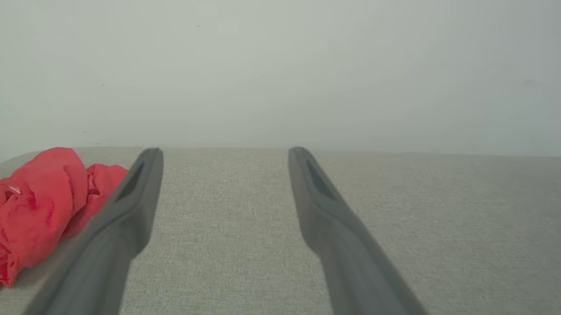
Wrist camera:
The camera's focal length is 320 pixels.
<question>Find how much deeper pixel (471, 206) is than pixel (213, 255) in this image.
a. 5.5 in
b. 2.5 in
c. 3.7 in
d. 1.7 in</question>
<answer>c</answer>
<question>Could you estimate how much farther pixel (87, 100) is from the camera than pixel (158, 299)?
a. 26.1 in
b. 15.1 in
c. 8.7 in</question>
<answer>b</answer>
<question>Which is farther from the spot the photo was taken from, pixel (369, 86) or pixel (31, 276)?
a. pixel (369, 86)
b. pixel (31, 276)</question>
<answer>a</answer>
